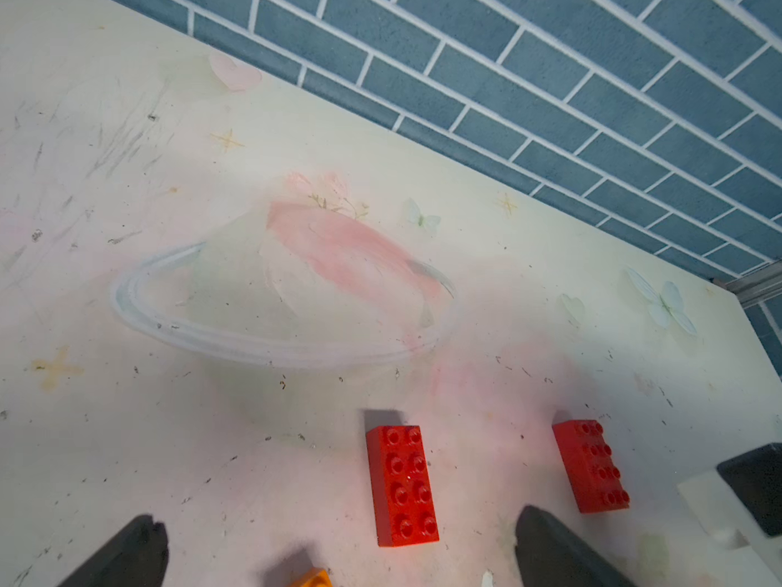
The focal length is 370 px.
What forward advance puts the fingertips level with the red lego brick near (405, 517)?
8.0cm
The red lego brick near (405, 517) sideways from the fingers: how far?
right: 3.8cm
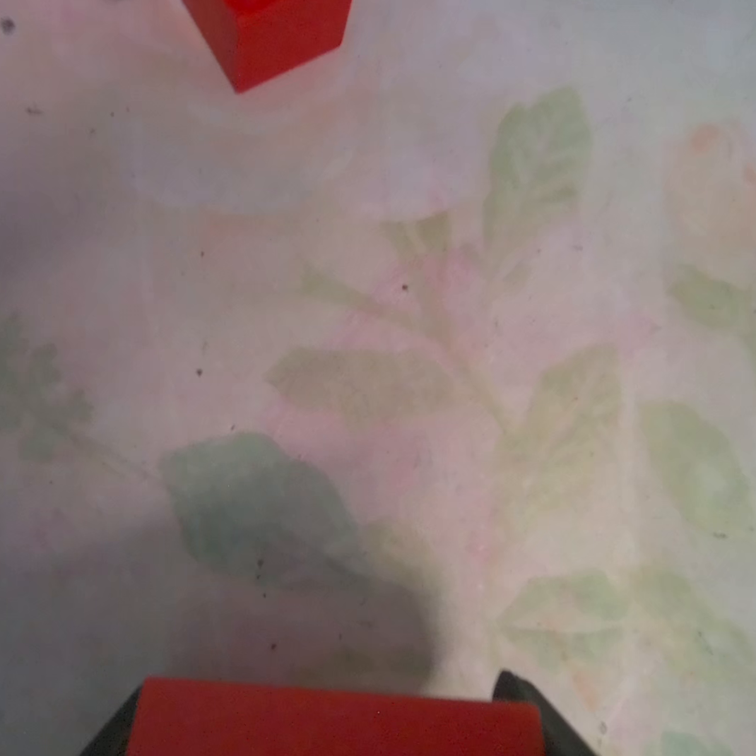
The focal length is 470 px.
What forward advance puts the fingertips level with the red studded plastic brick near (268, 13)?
6.0cm
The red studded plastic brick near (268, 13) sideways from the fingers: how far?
left: 1.3cm
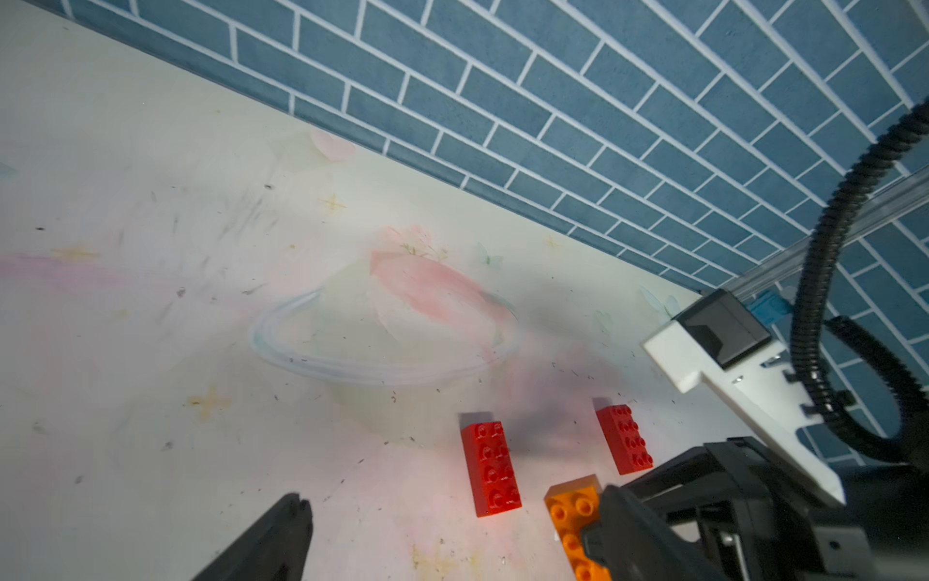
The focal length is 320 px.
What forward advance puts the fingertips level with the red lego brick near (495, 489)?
10.5cm
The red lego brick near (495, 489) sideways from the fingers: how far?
right: 3.2cm
